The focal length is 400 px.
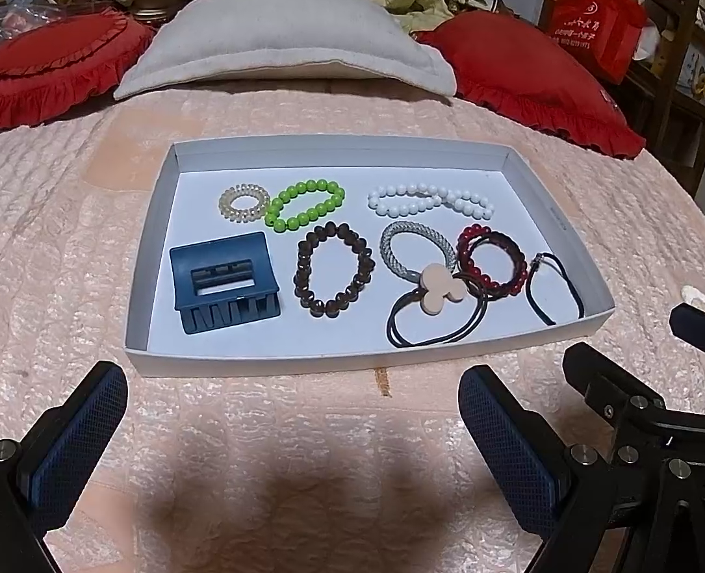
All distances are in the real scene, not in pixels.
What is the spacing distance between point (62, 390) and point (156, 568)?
0.123 metres

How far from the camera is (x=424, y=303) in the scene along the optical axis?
26.6 centimetres

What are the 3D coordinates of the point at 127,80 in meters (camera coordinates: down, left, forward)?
(-0.256, 0.271, 0.389)

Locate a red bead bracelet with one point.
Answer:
(490, 259)

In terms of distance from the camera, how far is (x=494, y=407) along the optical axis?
3.54 inches

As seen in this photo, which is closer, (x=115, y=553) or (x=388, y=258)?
(x=115, y=553)

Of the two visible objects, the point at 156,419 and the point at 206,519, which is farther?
the point at 156,419

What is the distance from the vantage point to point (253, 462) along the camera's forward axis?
19.4 centimetres

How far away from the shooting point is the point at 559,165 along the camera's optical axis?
434mm

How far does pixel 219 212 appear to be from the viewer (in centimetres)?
30.4

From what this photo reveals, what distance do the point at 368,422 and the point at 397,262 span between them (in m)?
0.117

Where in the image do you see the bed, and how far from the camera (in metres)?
[297,451], 0.202 metres

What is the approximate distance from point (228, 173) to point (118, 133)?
0.141m

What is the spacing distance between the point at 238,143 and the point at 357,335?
199 mm

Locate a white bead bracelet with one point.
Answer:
(431, 200)

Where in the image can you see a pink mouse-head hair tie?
[435, 306]

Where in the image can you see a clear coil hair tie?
(243, 203)

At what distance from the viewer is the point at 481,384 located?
0.099 m

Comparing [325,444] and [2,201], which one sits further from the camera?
[2,201]

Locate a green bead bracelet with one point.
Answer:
[305, 204]

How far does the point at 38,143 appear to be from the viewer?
34.0 cm

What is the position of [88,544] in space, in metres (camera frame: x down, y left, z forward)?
(0.140, 0.129, 0.143)

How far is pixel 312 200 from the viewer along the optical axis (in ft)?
1.066
